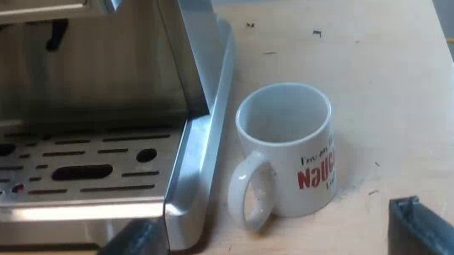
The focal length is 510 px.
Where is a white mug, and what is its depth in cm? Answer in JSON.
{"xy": [285, 151], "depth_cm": 40.8}
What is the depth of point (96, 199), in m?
0.439
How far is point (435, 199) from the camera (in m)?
0.461
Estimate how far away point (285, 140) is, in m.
0.497
